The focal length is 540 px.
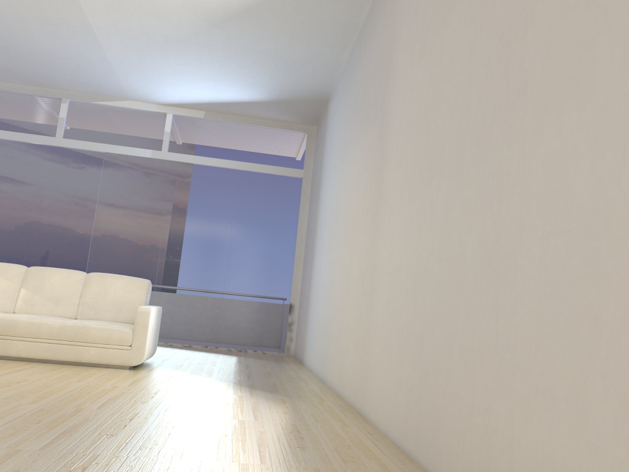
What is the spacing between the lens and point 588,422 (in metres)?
1.39

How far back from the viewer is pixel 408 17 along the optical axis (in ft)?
12.0

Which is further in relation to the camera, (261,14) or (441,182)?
(261,14)

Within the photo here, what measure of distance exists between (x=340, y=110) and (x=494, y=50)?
4.11 meters

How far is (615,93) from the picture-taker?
4.70 feet

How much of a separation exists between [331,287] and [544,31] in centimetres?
390

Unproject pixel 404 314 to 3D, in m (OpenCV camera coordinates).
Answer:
(0.50, 0.44, 3.01)

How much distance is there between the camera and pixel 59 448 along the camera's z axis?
7.29 ft

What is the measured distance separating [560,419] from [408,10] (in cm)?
298

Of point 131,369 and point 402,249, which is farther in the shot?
point 131,369

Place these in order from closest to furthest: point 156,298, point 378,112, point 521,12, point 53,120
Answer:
point 521,12
point 378,112
point 156,298
point 53,120

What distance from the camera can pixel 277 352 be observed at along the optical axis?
26.7 feet

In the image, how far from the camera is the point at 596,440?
4.44 ft

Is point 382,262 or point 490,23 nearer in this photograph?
point 490,23

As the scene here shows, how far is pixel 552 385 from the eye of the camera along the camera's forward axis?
1.56 metres

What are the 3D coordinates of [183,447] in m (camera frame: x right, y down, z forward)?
(-0.58, 0.94, 2.43)

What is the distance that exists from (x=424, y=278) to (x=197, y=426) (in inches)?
55.7

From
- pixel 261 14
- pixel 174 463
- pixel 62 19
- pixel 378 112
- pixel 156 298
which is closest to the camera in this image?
pixel 174 463

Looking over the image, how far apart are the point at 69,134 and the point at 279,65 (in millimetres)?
8978

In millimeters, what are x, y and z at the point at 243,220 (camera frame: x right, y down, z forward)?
(-1084, -239, 8324)

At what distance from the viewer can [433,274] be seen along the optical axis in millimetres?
2631

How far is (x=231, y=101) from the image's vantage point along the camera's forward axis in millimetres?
7925

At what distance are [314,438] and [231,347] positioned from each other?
5.37m
